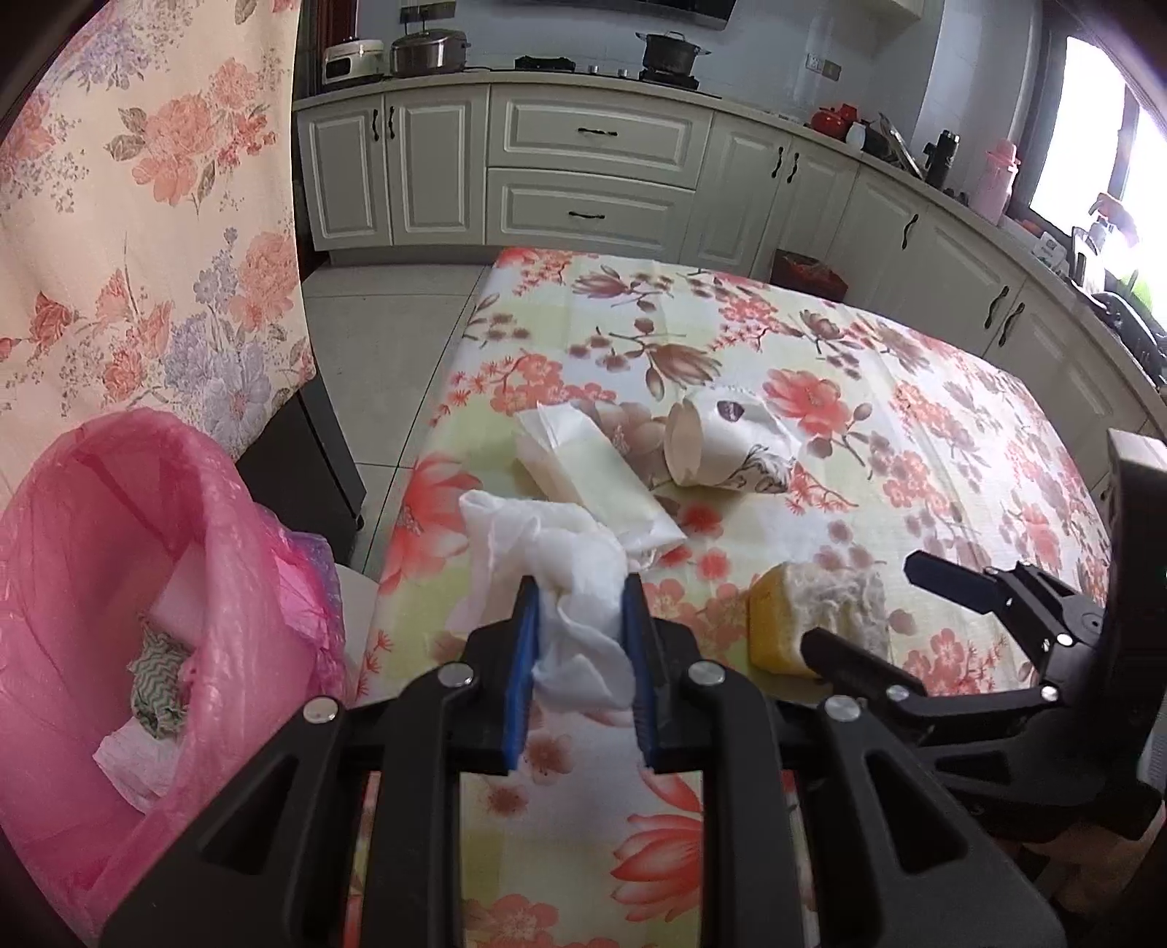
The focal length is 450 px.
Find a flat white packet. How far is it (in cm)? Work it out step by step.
Location: (591, 475)
Endpoints: (530, 410), (652, 561)
Apparent size = √((652 - 530)² + (561 - 410)²) = 194 px
Real size ≈ 9.3 cm
Distance = focal length × real size / apparent size = 450 × 9.3 / 194 = 21.6 cm
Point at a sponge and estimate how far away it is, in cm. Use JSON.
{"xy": [816, 612], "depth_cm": 16.7}
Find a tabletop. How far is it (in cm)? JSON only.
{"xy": [948, 408], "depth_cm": 34.0}
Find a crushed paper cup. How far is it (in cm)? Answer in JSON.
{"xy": [721, 445], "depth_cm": 20.0}
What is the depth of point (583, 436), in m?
0.222
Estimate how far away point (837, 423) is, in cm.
29.1
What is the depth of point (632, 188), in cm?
133.5
